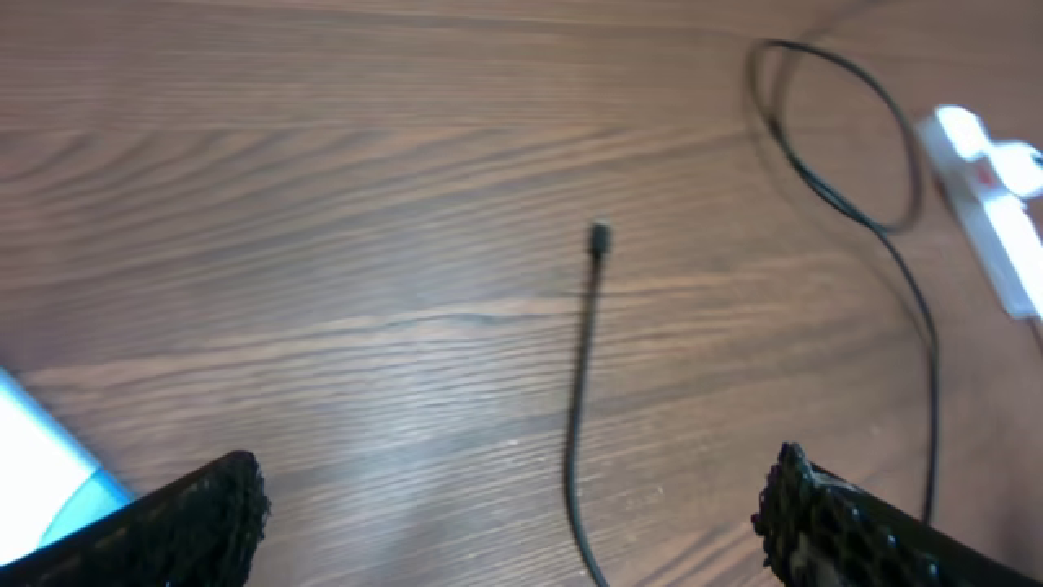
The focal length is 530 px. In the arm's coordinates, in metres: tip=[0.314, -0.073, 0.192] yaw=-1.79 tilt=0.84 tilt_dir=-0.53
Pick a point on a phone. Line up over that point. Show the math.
Phone: pixel (59, 491)
Going straight down, the gripper lands at: (392, 476)
Gap right in the picture ≈ -0.139 m
Gap up in the picture ≈ -0.007 m
Picture right, in the arm's axes = (cos(yaw), sin(yaw)) = (cos(-1.79), sin(-1.79)) = (-0.217, -0.976)
Picture up, in the arm's axes = (-sin(yaw), cos(yaw)) = (0.976, -0.217)
Move = gap right × picture right + gap up × picture up = -0.139 × (-0.217, -0.976) + (-0.007) × (0.976, -0.217) = (0.023, 0.137) m
Goal = tip + move = (0.314, -0.073) + (0.023, 0.137) = (0.337, 0.064) m
Length of the move = √(0.023² + 0.137²) = 0.139 m
Already lined up (within 0.02 m)? 0.139 ≥ 0.02, so no
